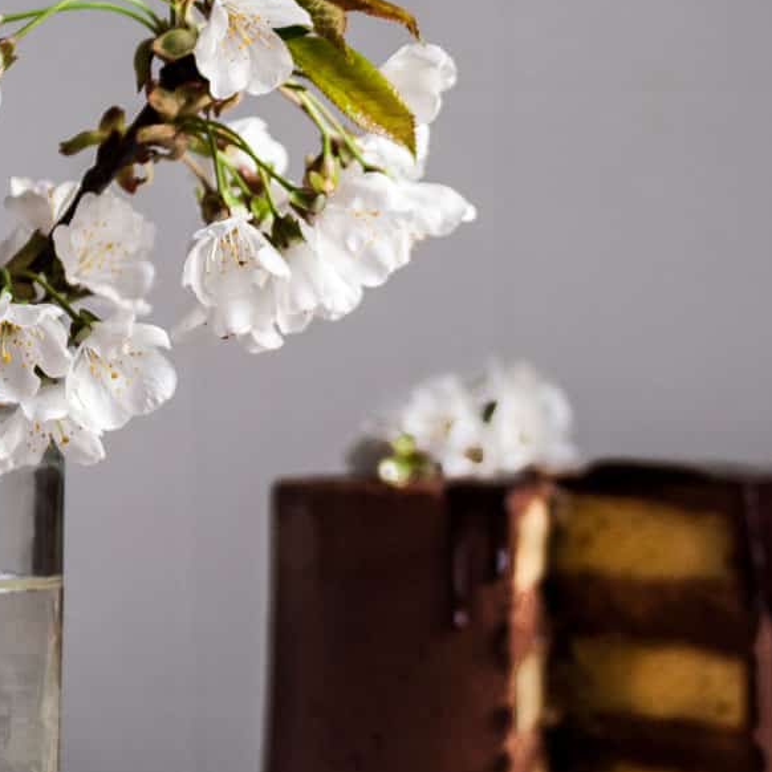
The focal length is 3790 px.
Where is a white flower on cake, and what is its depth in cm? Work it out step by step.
Pixel: (471, 427)
Edge pixels: (353, 449), (569, 413)
Apparent size = √((569 − 353)² + (449 − 413)²) = 219 px
Real size ≈ 6.6 cm
Distance from the camera = focal length × real size ÷ apparent size = 3790 × 6.6 ÷ 219 = 114.2 cm
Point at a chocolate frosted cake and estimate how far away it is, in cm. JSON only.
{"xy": [544, 703], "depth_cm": 118.3}
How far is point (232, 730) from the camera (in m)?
1.40
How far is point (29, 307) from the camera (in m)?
0.76
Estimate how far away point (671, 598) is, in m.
1.17
